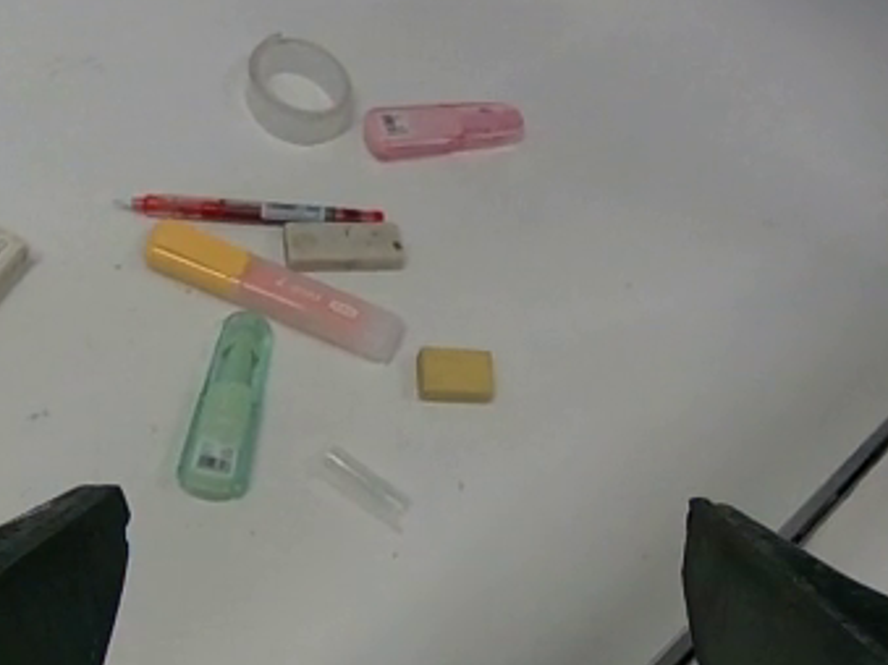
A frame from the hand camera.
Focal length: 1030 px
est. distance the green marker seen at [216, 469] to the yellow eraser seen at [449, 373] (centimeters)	11.3
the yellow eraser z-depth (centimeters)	45.8
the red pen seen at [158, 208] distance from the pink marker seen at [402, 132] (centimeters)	12.5
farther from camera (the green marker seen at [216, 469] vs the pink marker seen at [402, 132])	pink marker
